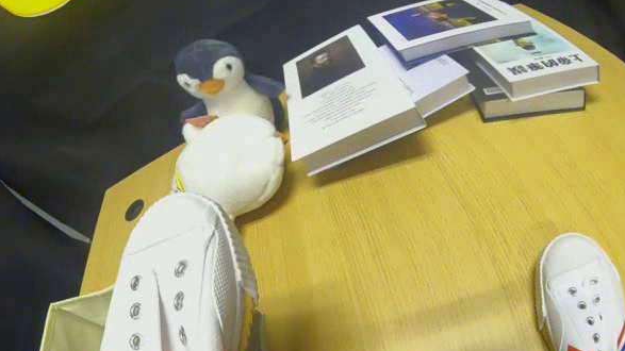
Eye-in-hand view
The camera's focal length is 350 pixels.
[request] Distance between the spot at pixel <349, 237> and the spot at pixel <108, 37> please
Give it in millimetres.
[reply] 643 mm
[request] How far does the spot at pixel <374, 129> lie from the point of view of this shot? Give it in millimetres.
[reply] 399 mm
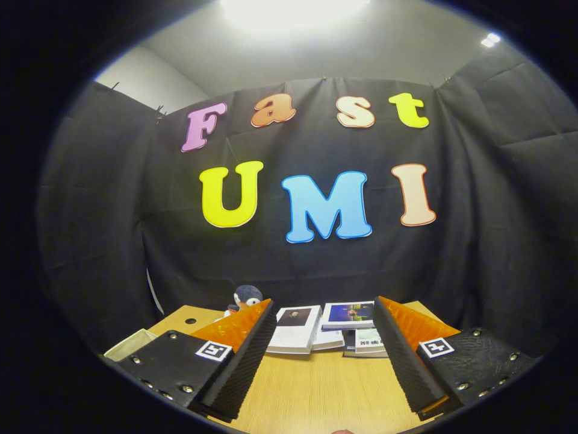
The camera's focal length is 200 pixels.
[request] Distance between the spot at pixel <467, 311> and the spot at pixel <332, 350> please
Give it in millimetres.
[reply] 684 mm
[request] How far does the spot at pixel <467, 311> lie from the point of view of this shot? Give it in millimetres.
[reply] 517 mm
